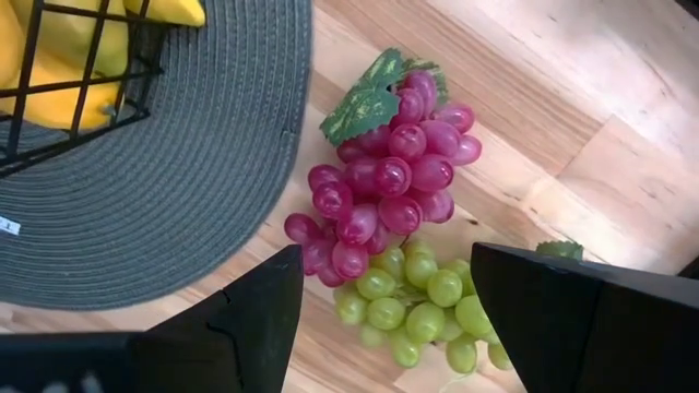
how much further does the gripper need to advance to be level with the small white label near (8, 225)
approx. 11.7 cm
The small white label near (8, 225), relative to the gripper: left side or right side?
left
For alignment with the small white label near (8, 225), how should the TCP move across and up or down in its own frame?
24.4 cm left and 4.4 cm down
